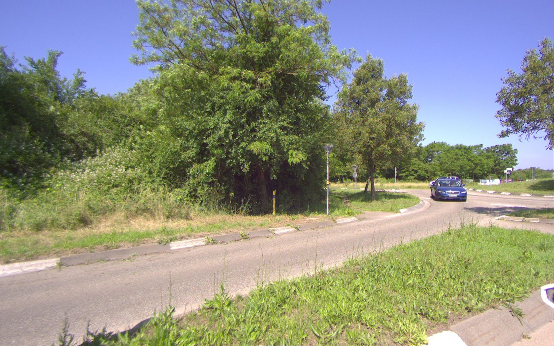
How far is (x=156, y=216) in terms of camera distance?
30.8 ft

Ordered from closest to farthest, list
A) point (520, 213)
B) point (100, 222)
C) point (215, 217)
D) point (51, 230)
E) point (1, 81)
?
point (51, 230) < point (100, 222) < point (215, 217) < point (520, 213) < point (1, 81)

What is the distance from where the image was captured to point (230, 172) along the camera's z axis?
11795 mm

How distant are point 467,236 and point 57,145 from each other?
17088 millimetres

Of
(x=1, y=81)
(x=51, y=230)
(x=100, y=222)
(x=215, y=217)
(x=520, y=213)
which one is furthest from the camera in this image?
(x=1, y=81)

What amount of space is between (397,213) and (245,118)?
7.71 m

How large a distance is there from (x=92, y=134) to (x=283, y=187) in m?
10.5

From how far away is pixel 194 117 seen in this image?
10.0 m

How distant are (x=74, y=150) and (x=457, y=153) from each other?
5600 centimetres

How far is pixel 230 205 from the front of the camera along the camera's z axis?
12.6 metres

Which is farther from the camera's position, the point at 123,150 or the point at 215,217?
the point at 123,150

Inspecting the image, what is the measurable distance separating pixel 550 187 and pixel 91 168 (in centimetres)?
3105

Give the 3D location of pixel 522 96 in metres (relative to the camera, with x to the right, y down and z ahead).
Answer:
(9.48, -2.94, 11.07)

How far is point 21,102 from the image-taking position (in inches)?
520

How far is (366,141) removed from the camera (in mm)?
15840

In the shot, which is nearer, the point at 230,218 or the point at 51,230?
the point at 51,230

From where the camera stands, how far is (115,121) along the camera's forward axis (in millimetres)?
17389

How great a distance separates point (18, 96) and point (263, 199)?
12240mm

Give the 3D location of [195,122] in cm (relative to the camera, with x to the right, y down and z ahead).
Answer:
(-300, -181, 1021)

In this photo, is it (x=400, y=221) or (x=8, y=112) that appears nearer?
(x=400, y=221)

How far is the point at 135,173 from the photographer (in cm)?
1236

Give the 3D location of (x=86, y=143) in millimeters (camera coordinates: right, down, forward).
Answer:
(-9518, -1497, 14083)

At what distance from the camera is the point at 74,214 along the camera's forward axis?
8.01 metres
